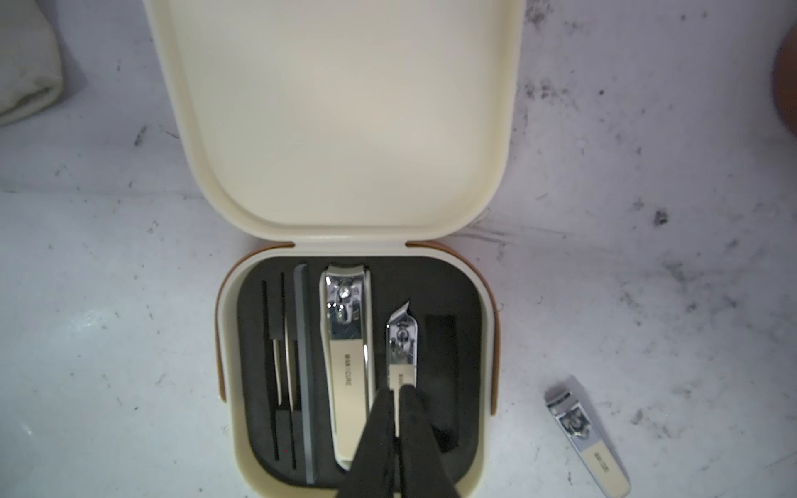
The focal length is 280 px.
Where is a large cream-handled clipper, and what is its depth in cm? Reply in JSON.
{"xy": [344, 286], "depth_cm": 10.6}
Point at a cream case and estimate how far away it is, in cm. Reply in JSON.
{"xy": [344, 106], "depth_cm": 9.1}
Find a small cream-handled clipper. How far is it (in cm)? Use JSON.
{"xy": [565, 407], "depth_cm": 12.3}
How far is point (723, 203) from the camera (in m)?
0.112
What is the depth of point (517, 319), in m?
0.122
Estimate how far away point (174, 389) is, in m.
0.136
